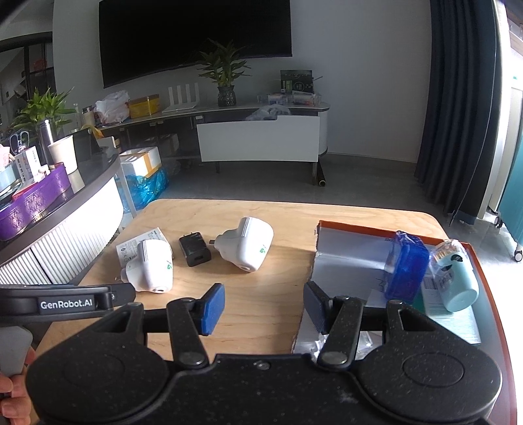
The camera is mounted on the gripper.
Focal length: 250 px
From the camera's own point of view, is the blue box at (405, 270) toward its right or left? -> right
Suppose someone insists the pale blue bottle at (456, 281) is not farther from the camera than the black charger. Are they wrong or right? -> right
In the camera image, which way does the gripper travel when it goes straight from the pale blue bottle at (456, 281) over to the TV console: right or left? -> left
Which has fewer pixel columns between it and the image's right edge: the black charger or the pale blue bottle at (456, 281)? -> the pale blue bottle
